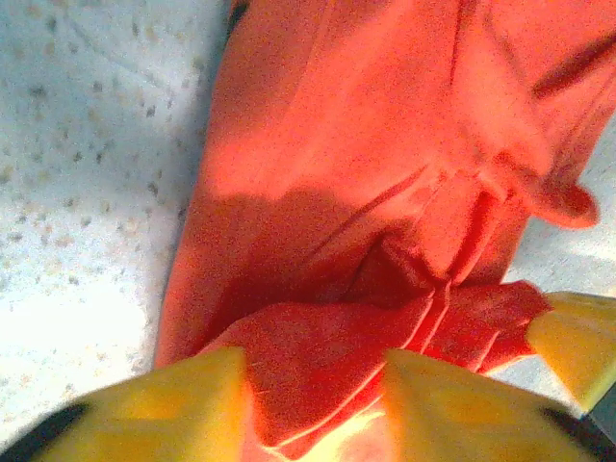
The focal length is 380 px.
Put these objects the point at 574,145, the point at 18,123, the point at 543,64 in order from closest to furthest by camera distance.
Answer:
1. the point at 18,123
2. the point at 543,64
3. the point at 574,145

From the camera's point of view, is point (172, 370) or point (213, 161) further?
point (213, 161)

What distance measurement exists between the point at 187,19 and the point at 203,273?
0.075 m

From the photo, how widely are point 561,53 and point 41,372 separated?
24.7cm

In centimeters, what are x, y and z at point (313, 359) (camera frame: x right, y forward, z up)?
(0.2, 12.2, -4.2)

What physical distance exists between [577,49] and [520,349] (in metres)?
0.147

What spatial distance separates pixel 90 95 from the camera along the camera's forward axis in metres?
0.094

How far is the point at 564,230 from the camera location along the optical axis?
27.1 centimetres

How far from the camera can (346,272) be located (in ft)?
0.520

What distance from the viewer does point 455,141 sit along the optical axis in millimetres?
156

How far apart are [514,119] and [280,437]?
157 mm

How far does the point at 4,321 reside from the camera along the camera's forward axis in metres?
0.106

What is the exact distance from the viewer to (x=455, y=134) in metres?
0.154

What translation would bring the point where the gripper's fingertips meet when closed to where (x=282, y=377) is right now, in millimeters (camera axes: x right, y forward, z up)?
(-9, 22, -11)

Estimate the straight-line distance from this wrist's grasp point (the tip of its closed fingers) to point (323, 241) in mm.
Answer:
59

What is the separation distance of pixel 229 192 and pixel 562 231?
260 mm

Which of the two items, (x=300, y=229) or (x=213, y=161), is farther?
(x=300, y=229)

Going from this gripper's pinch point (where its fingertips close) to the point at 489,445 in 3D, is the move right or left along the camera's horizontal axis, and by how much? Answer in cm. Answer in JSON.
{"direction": "right", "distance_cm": 2.7}

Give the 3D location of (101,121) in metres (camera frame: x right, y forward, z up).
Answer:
(-0.054, 0.098, 0.029)

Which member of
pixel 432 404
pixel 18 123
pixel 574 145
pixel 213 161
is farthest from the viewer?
pixel 574 145

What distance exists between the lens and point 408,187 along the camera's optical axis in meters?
0.152

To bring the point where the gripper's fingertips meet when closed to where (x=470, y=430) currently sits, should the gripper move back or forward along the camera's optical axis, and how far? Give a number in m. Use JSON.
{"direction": "back", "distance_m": 0.036}

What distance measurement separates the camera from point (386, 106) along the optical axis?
0.439ft

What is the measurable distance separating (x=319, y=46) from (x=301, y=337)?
93mm

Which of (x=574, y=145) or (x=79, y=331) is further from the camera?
(x=574, y=145)

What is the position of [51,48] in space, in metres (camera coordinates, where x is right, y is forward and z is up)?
(-0.060, 0.086, 0.042)

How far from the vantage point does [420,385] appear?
7.0cm
